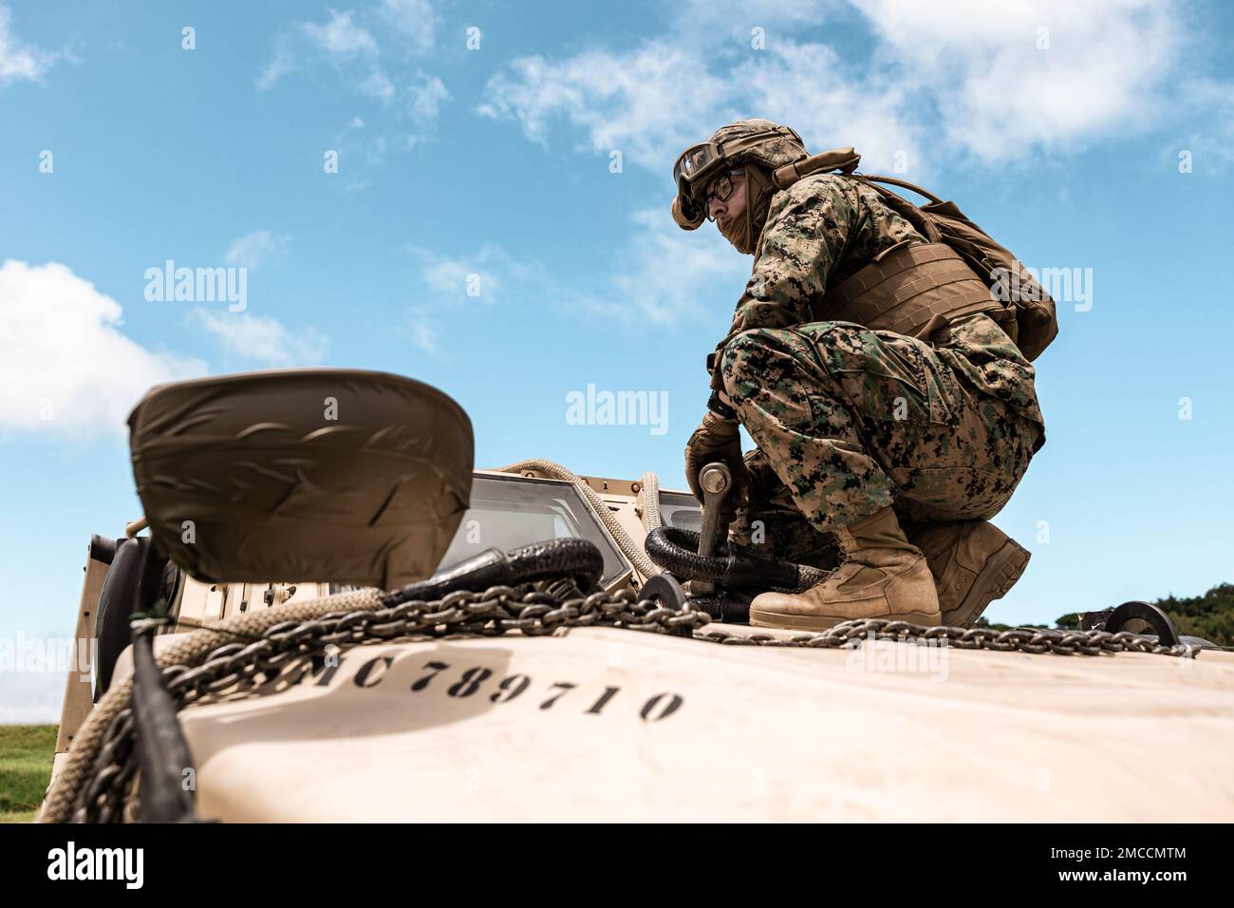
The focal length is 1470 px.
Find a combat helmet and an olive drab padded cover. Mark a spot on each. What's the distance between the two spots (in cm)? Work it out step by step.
Combat helmet: at (731, 152), depth ~ 290.3 cm
Olive drab padded cover: at (304, 476), depth ~ 153.3 cm
Offset in the image plane ~ 82.9 cm
Depth offset = 290.3 - 153.3 = 137.0 cm
Straight-line distance = sqrt(offset in the image plane**2 + depth offset**2) = sqrt(82.9**2 + 137.0**2) = 160.1 cm
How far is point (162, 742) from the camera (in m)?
1.373
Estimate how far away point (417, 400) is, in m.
1.576
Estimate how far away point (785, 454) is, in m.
2.481
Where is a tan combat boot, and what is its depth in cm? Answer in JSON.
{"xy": [859, 582], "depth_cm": 244.8}
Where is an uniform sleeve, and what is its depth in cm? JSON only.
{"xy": [797, 255], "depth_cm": 259.6}
